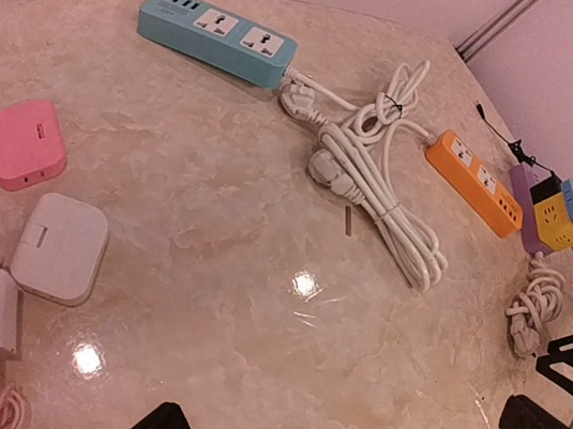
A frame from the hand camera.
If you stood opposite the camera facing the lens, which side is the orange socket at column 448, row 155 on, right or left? left
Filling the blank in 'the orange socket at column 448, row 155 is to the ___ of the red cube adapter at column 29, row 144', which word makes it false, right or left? left
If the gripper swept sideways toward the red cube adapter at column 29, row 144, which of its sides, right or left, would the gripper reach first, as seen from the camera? right
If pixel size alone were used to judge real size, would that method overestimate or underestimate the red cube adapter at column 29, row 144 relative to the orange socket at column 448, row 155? overestimate
